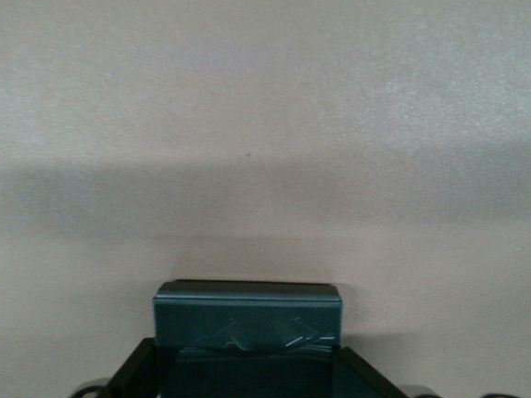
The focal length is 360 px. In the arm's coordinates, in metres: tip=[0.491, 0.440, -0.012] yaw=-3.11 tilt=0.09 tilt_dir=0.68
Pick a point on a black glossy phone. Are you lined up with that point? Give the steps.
Black glossy phone: at (245, 354)
Spot straight below the gripper: (250, 347)
Offset right in the picture ≈ 0.001 m
Offset up in the picture ≈ 0.013 m
Picture right, in the arm's axes = (cos(yaw), sin(yaw)) = (cos(-3.11), sin(-3.11)) = (-1.000, -0.032)
Picture up, in the arm's axes = (-sin(yaw), cos(yaw)) = (0.032, -1.000)
Move = offset right * picture right + offset up * picture up = 0.001 * (-1.000, -0.032) + 0.013 * (0.032, -1.000) = (-0.001, -0.013) m
New position = tip + move = (0.491, 0.440) + (-0.001, -0.013) = (0.490, 0.427) m
Distance to move = sqrt((-0.001)^2 + (-0.013)^2) = 0.013 m
Lined up (within 0.02 m)? 0.013 < 0.02, so yes
